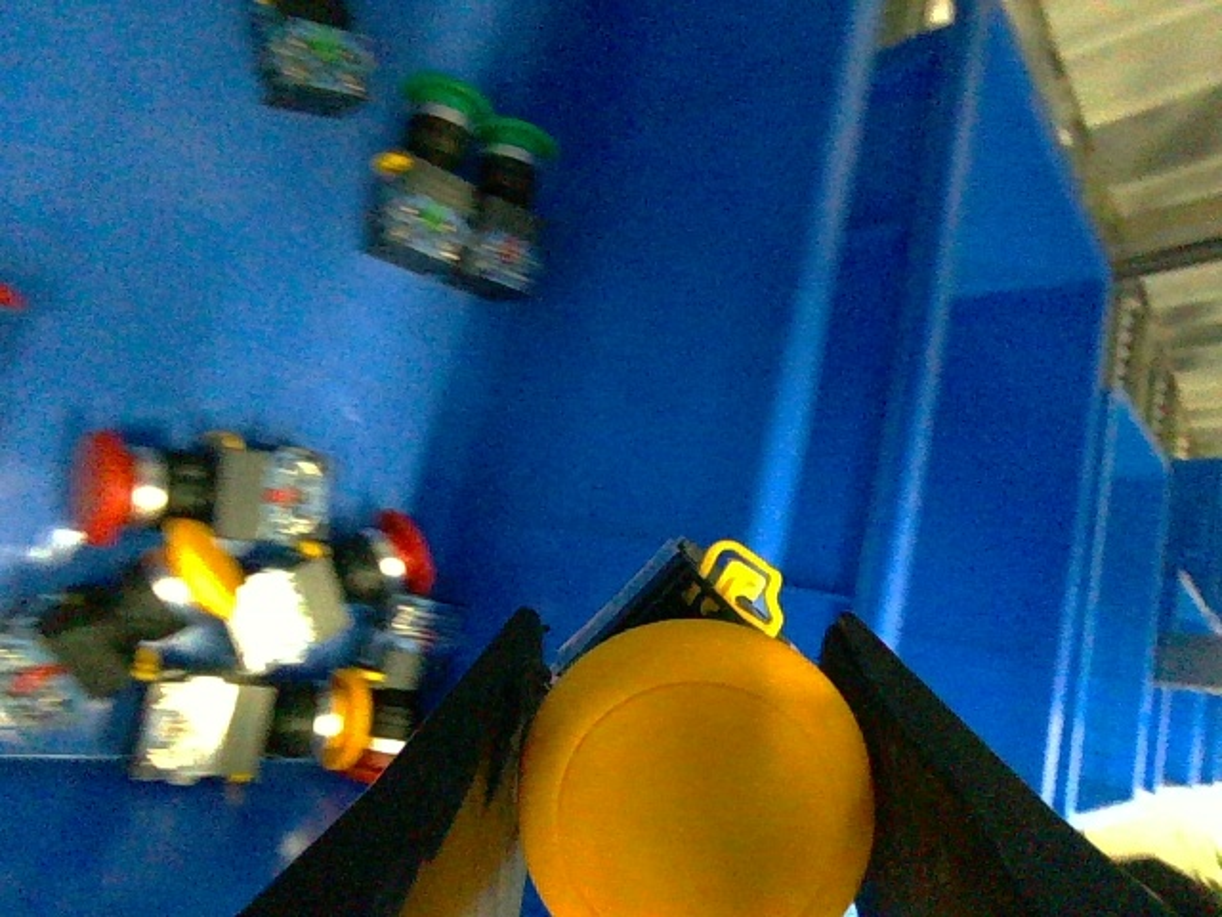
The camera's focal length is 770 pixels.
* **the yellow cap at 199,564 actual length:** 3.5 cm.
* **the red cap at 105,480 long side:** 3.7 cm.
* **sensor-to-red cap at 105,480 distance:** 23.7 cm.
